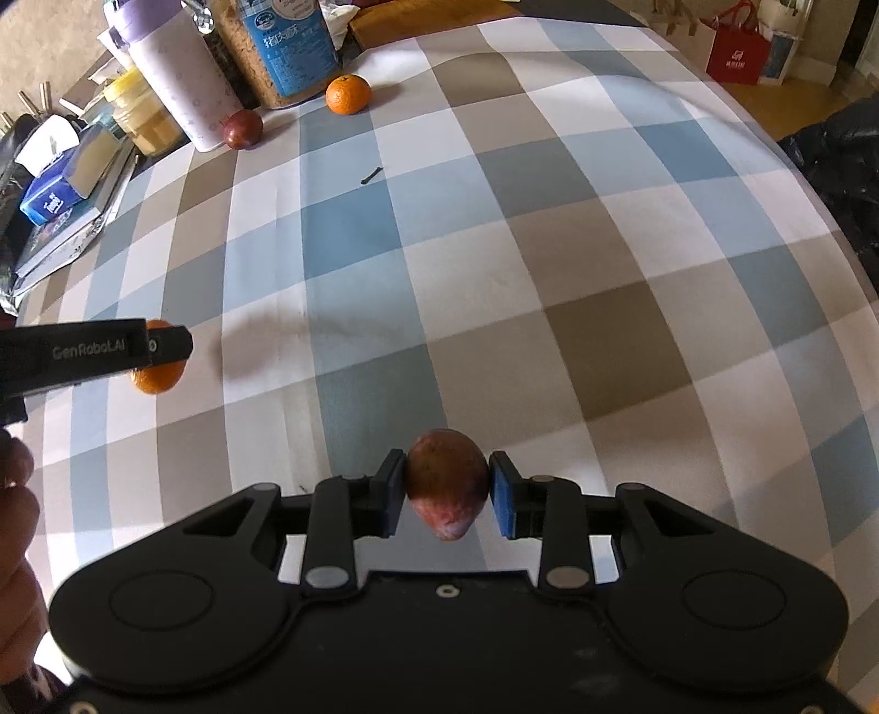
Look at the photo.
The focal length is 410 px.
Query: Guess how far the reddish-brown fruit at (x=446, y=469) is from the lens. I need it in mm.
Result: 125 millimetres
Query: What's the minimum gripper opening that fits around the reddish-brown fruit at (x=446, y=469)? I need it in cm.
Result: 3.1 centimetres
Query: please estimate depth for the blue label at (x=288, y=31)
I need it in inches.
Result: 9.5 inches
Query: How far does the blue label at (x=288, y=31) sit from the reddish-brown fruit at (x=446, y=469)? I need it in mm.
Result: 359 millimetres
